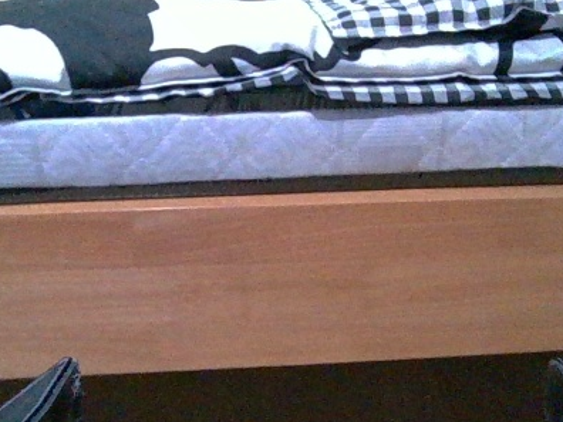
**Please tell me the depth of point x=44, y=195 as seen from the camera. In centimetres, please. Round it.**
The camera is 44 centimetres from point x=44, y=195.

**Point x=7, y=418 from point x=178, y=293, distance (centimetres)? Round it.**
About 39 centimetres, straight-line.

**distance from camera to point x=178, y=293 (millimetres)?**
Maybe 462 millimetres.

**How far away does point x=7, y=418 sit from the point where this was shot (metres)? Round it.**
That's 0.08 metres.

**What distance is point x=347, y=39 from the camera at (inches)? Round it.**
The depth is 17 inches.

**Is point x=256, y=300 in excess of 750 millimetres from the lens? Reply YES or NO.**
NO.

